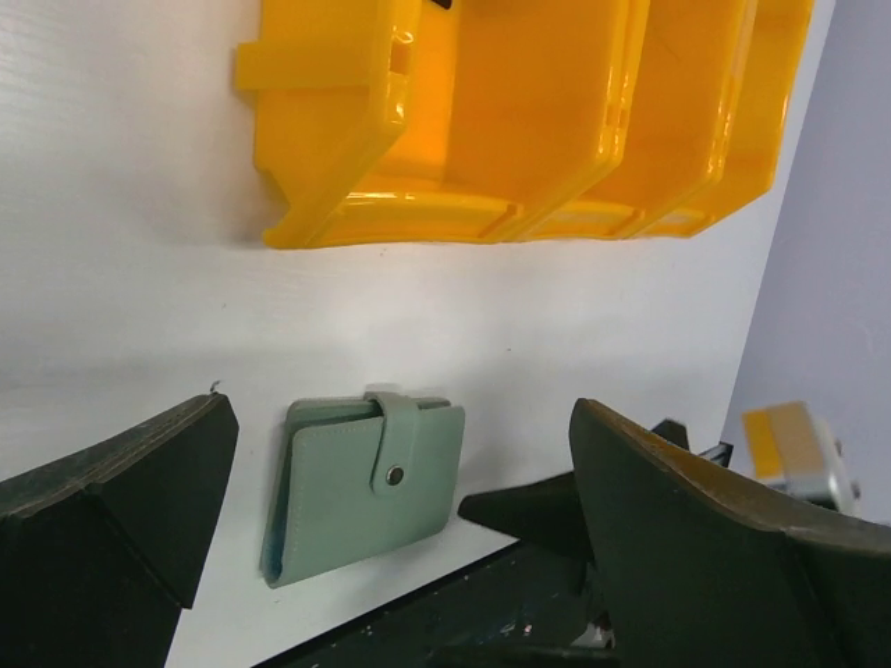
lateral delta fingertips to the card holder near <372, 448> 1.7 cm to the left.
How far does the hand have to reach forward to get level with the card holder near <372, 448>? About 5.5 cm.
